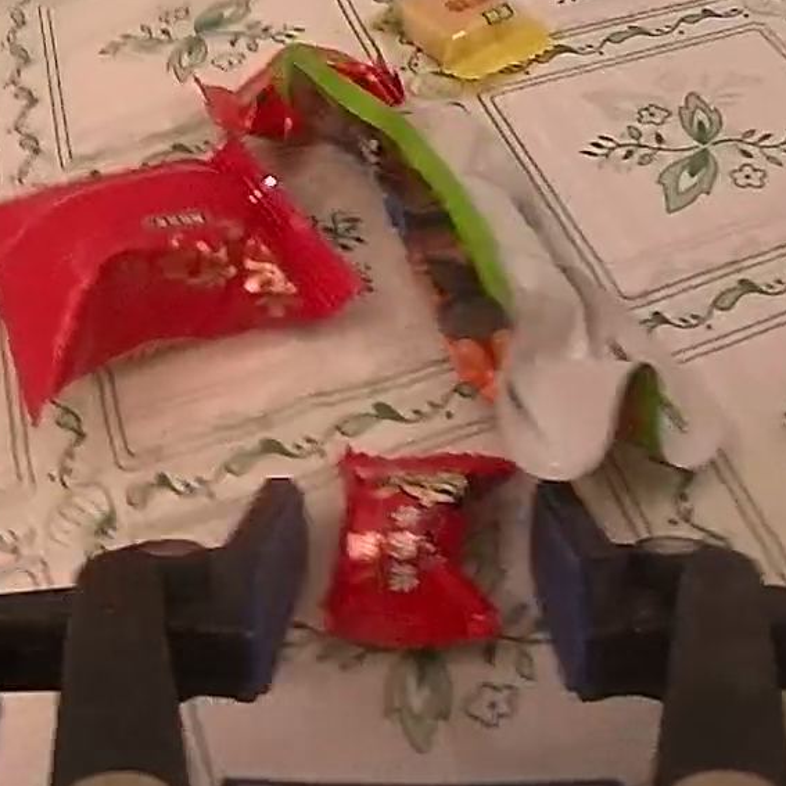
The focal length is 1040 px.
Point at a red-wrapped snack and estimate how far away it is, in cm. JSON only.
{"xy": [398, 591], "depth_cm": 15.0}
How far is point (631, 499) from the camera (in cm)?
17.4
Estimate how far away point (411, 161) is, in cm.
19.7
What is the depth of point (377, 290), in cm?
21.0
